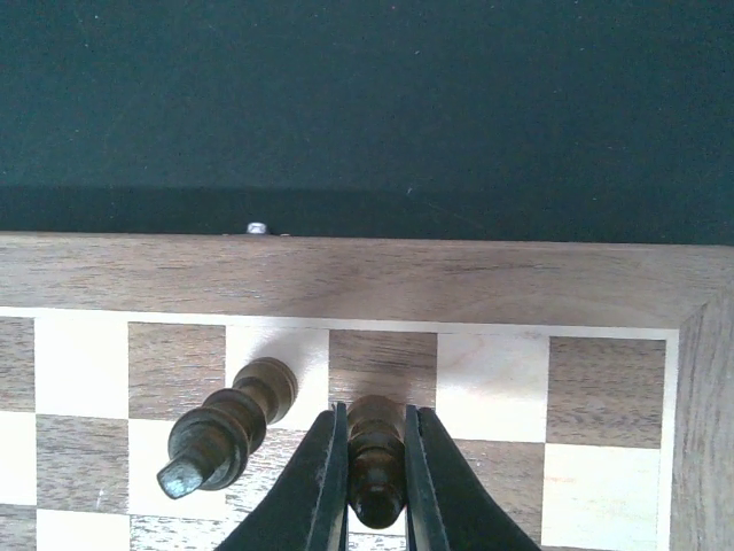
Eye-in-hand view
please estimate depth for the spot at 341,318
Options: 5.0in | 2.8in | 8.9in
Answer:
5.0in
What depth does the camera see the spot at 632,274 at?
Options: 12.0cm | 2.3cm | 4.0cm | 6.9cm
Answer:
12.0cm
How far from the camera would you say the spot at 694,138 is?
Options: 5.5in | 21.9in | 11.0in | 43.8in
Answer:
5.5in
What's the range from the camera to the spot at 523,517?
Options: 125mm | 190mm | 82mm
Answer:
125mm
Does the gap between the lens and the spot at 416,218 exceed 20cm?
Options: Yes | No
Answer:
No
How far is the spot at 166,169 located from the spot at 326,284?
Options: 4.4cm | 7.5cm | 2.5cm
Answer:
7.5cm
